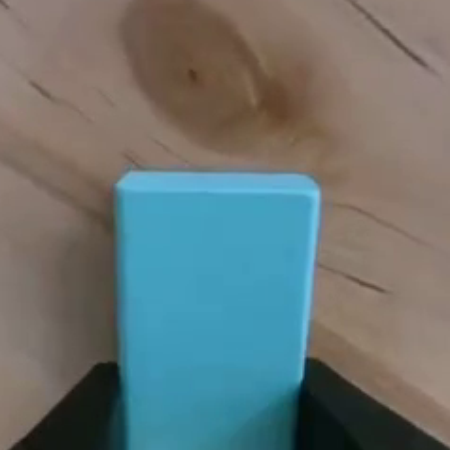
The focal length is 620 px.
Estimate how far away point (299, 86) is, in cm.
9.3
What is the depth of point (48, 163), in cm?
10.2
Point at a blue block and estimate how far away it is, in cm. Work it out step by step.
Position in the image: (214, 227)
Edges: (120, 352), (303, 352)
Size in pixels = 303 - 120 = 183 px
Real size ≈ 2.8 cm
Depth = focal length * real size / size in pixels = 620 * 2.8 / 183 = 9.5 cm
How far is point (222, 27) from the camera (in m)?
0.091
